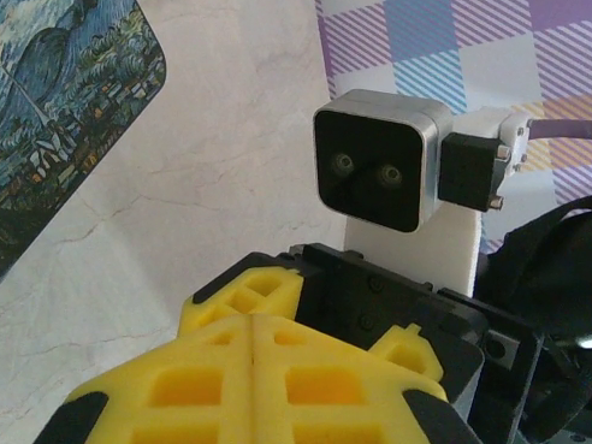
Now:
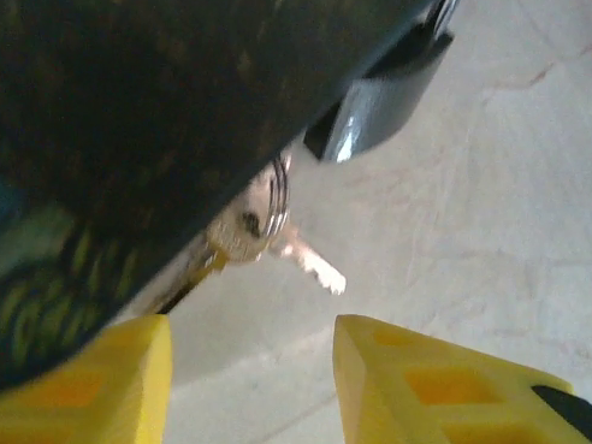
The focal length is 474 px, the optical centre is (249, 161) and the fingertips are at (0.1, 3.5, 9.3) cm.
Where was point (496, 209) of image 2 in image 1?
[67, 317]
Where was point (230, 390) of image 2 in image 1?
out of view
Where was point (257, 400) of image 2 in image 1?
out of view
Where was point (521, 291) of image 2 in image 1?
[85, 364]
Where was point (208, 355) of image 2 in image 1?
out of view
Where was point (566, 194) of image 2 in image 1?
[108, 298]
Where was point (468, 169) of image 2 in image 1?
[48, 295]
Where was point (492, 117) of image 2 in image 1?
[62, 260]
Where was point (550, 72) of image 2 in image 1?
[96, 229]
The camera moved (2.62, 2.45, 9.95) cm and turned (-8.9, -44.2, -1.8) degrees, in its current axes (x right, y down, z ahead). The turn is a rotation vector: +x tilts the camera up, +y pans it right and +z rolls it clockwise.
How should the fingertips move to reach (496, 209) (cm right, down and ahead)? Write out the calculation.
Same point in image 1: (67, 317)
Lens distortion: too large to triangulate
Estimated depth ≈ 14.3 cm
Right of the camera = (x − centre x) × depth / focal length = (496 − 249) × 14.3 / 474 = 7.5 cm
Down from the camera = (y − centre y) × depth / focal length = (209 − 161) × 14.3 / 474 = 1.4 cm
From the fingertips = (right, down, depth) − fingertips = (7.5, 1.4, 14.3) − (0.1, 3.5, 9.3) = (7.4, -2.1, 5.0) cm
If I closed now, would that point be between the fingertips? no
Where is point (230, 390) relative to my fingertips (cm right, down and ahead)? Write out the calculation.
Same point in image 1: out of view, so can't triangulate
Estimated depth ≈ 12.0 cm
Right of the camera = (x − centre x) × depth / focal length = (230 − 249) × 12.0 / 474 = -0.5 cm
Down from the camera = (y − centre y) × depth / focal length = (390 − 161) × 12.0 / 474 = 5.8 cm
From the fingertips = (right, down, depth) − fingertips = (-0.5, 5.8, 12.0) − (0.1, 3.5, 9.3) = (-0.6, 2.3, 2.7) cm
If I closed now, would that point be between the fingertips? no
